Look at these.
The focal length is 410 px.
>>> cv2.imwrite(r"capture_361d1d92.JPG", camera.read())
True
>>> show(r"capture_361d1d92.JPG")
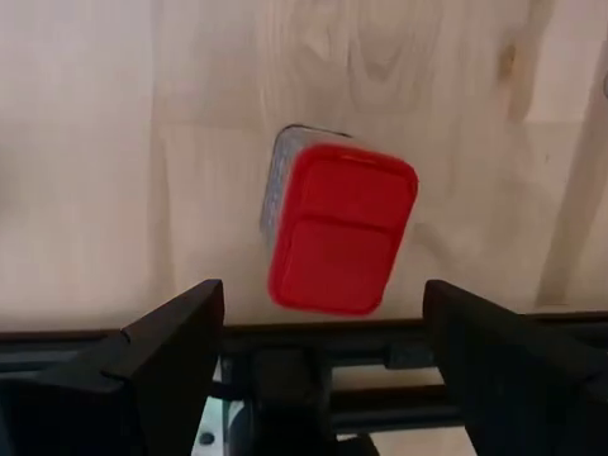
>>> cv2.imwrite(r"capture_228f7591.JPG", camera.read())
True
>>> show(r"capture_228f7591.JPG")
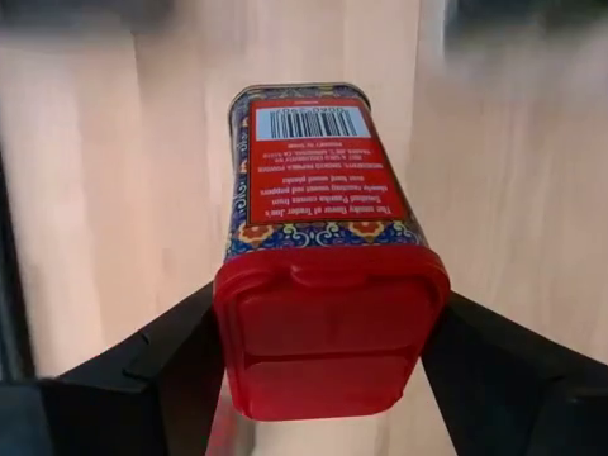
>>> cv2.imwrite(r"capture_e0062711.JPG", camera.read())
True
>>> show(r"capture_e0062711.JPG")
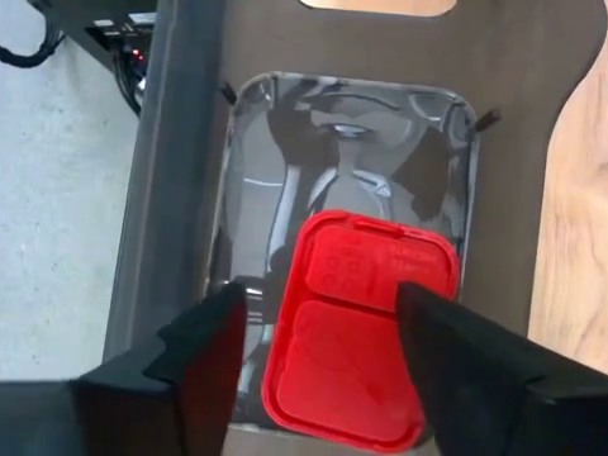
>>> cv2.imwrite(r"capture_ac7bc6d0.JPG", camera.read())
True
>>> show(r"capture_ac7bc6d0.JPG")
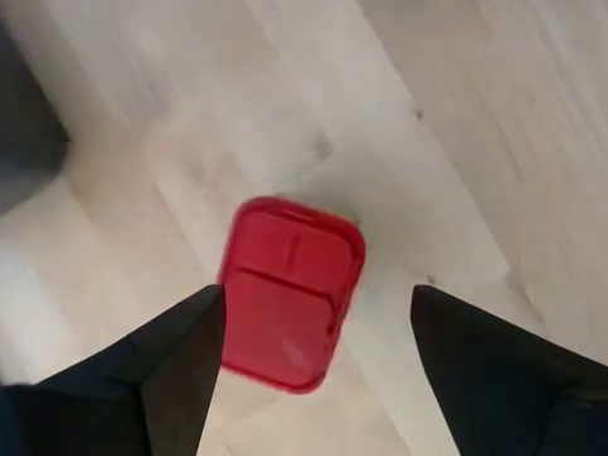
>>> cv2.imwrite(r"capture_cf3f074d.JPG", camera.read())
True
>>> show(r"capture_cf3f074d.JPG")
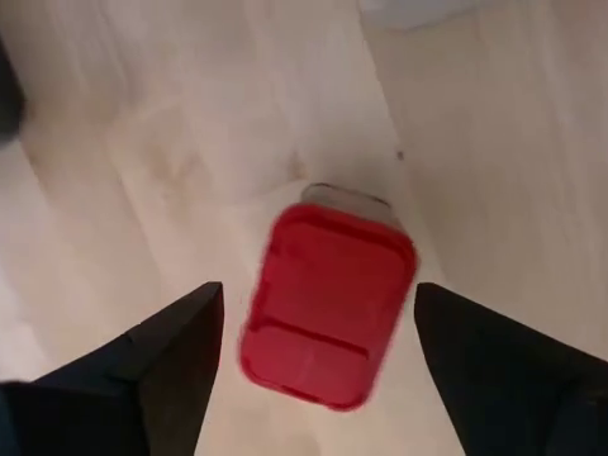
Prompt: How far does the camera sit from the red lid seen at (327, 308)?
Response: 5.1 in

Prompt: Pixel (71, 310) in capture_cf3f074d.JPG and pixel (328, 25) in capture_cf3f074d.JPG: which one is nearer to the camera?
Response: pixel (328, 25) in capture_cf3f074d.JPG

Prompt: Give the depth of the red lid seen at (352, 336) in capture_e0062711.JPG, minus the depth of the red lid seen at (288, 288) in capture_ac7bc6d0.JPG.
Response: -0.9 in

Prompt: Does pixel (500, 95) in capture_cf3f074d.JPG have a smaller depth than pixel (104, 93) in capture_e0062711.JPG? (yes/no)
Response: yes

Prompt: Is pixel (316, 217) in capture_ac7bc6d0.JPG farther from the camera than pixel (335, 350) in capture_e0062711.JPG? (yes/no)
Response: yes

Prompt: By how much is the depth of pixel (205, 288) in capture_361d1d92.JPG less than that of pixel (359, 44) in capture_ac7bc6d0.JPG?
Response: 4.4 in

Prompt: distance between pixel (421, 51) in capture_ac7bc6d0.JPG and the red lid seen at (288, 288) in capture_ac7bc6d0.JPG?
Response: 5.6 in

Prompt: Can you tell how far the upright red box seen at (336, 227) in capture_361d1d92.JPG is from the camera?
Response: 5.7 in

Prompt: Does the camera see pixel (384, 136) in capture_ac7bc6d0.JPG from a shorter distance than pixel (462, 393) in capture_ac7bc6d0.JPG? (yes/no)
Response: no

